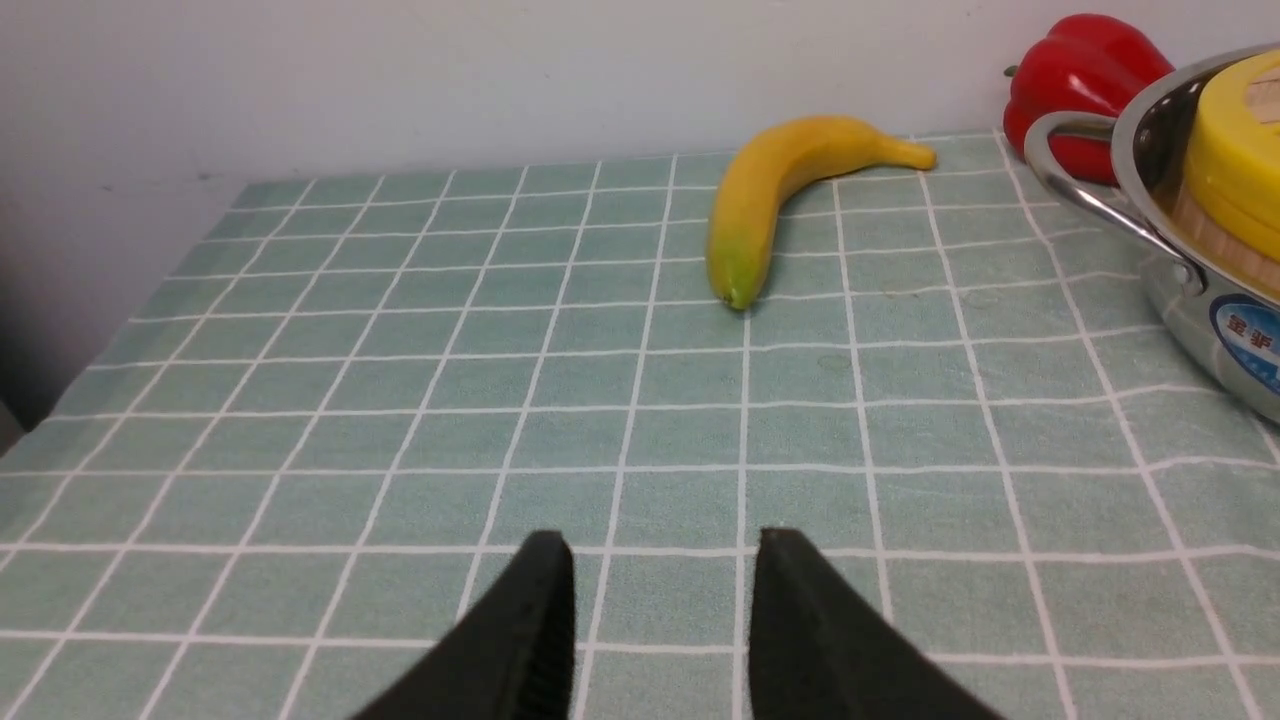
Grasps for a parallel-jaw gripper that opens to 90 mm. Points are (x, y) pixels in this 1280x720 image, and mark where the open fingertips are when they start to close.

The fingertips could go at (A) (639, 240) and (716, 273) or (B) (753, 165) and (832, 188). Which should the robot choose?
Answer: B

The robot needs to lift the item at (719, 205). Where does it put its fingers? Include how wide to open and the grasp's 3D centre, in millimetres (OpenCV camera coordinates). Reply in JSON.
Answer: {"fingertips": [[708, 185], [826, 214]], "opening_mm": 73, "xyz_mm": [65, -91, 479]}

